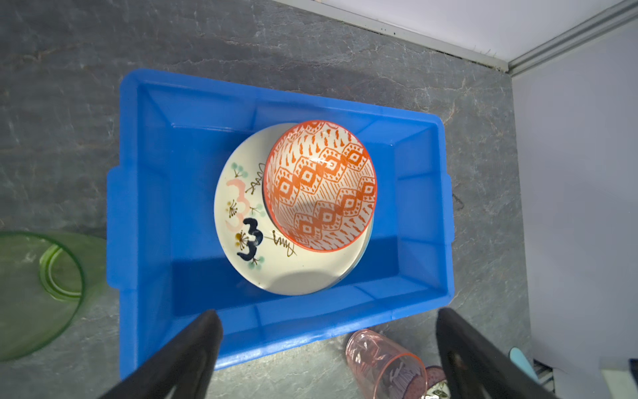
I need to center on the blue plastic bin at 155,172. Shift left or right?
left
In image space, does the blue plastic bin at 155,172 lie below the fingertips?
no
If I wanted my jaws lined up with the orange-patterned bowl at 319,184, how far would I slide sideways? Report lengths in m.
0.001 to the left
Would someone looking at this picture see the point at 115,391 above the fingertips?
no
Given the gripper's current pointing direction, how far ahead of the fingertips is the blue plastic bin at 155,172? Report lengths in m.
0.146
